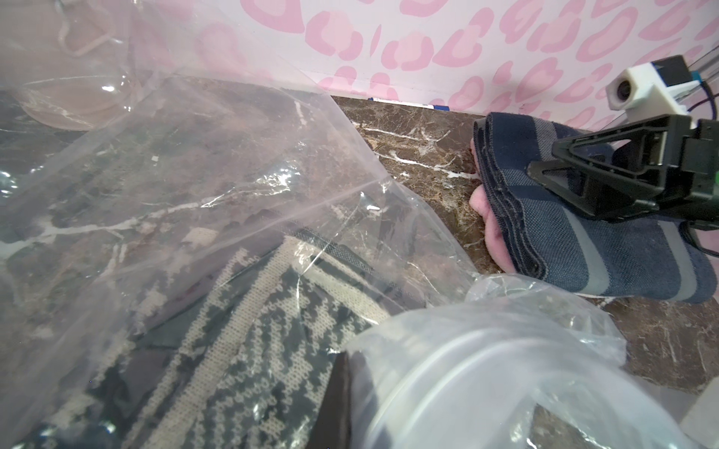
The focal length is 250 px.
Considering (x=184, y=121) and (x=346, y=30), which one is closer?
(x=184, y=121)

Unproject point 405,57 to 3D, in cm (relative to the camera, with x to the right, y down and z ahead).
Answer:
(7.7, -22.3, 35.9)

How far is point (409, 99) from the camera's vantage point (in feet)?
1.37

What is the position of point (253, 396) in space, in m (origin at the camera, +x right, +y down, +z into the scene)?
(-0.054, 0.088, 0.137)

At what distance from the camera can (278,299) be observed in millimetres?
161

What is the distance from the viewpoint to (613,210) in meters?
0.25

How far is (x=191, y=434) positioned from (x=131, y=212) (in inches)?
6.85

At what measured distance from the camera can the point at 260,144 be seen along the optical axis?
11.01 inches

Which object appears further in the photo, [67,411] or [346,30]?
[346,30]

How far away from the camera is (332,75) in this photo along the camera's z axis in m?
0.36

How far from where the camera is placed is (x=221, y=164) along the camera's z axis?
256 mm

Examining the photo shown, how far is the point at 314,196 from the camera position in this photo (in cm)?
26.8

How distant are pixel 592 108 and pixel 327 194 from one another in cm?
59.7

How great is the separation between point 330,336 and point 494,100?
484 mm

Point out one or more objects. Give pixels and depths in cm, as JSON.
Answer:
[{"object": "navy striped blanket", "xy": [584, 240], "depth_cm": 25.8}]

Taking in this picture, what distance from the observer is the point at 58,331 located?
6.62 inches

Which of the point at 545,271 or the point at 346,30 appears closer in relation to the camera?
the point at 545,271

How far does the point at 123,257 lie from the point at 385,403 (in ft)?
0.72
